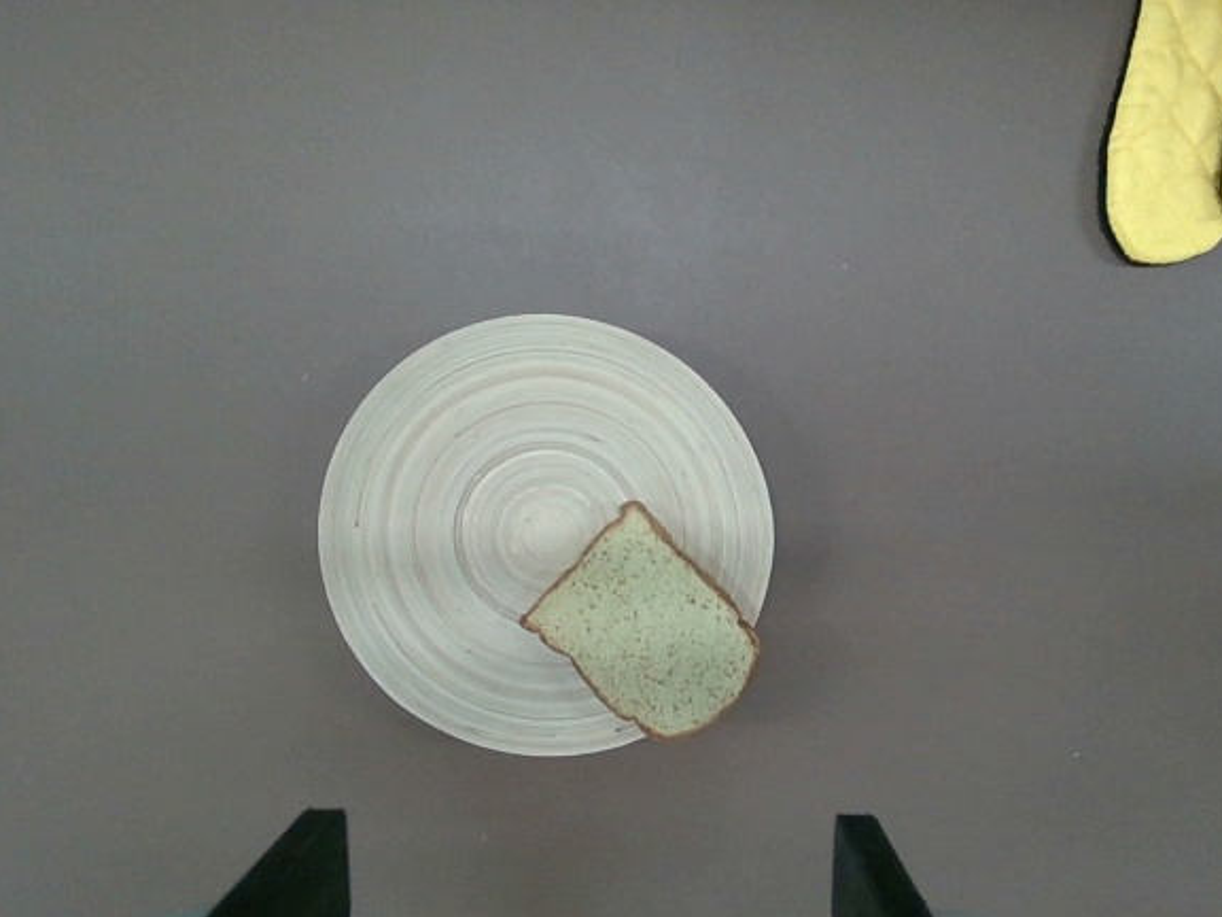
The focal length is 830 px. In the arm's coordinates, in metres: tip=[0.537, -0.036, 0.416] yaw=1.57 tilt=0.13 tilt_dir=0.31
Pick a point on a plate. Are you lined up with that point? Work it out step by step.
Plate: at (505, 440)
Spot straight below the gripper: (608, 485)
Error right in the image ~ -0.069 m
Error up in the image ~ 0.032 m
Image right, in the arm's axes = (cos(yaw), sin(yaw)) = (cos(1.57), sin(1.57)) = (0.001, 1.000)
Image up, in the arm's axes = (-sin(yaw), cos(yaw)) = (-1.000, 0.001)
Move = error right * image right + error up * image up = -0.069 * (0.001, 1.000) + 0.032 * (-1.000, 0.001) = (-0.032, -0.069) m
Target = tip + move = (0.537, -0.036) + (-0.032, -0.069) = (0.505, -0.105) m
Distance to move = sqrt((-0.032)**2 + (-0.069)**2) = 0.076 m
Lined up (within 0.02 m)? 0.076 >= 0.02, so no
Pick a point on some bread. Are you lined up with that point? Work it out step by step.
Bread: at (648, 627)
Spot straight below the gripper: (608, 485)
Error right in the image ~ 0.024 m
Error up in the image ~ -0.091 m
Image right, in the arm's axes = (cos(yaw), sin(yaw)) = (cos(1.57), sin(1.57)) = (0.001, 1.000)
Image up, in the arm's axes = (-sin(yaw), cos(yaw)) = (-1.000, 0.001)
Move = error right * image right + error up * image up = 0.024 * (0.001, 1.000) + (-0.091) * (-1.000, 0.001) = (0.091, 0.024) m
Target = tip + move = (0.537, -0.036) + (0.091, 0.024) = (0.628, -0.012) m
Distance to move = sqrt(0.091**2 + 0.024**2) = 0.094 m
Lined up (within 0.02 m)? 0.094 >= 0.02, so no
